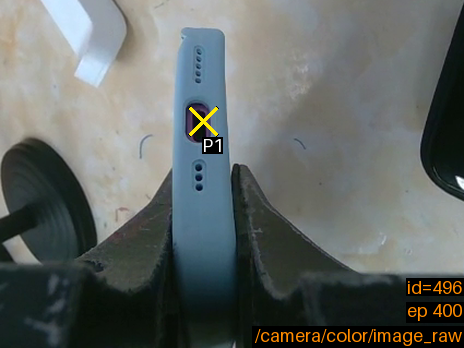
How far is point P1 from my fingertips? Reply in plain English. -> About 4 cm from point P1.
